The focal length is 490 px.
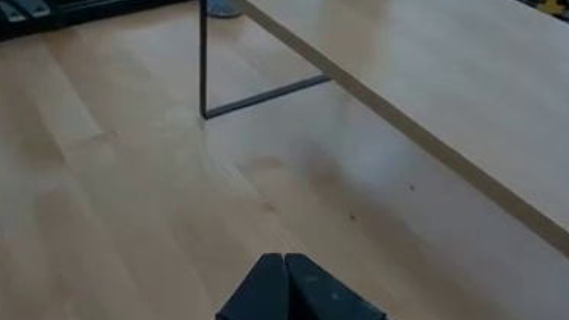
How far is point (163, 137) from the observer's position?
469 millimetres

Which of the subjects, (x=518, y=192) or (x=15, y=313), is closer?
(x=518, y=192)

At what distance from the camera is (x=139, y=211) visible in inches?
15.58

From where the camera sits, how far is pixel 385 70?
0.305 metres

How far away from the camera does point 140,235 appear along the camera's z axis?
0.376 m

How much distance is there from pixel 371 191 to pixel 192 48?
29.6 centimetres

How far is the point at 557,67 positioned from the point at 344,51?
0.133 metres

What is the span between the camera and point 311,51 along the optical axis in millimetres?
324

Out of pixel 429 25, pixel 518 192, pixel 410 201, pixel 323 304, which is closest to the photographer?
pixel 323 304

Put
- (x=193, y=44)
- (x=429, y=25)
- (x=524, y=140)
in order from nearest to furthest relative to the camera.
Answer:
1. (x=524, y=140)
2. (x=429, y=25)
3. (x=193, y=44)

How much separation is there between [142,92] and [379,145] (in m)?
0.253

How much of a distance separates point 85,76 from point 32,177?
0.164 metres

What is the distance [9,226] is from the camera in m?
0.367

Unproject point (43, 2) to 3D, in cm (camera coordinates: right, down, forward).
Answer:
(-30.5, -19.9, 60.6)

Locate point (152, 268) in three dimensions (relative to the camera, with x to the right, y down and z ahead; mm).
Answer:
(-98, 80, 354)

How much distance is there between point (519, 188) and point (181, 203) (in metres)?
0.258

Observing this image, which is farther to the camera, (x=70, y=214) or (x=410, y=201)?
(x=410, y=201)

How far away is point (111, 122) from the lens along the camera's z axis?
1.570 feet

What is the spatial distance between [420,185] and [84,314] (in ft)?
1.000

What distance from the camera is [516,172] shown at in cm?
24.7

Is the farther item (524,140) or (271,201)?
(271,201)

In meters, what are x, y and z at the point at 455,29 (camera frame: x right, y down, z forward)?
(0.115, -0.088, 0.354)

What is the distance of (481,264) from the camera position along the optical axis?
39.6 cm
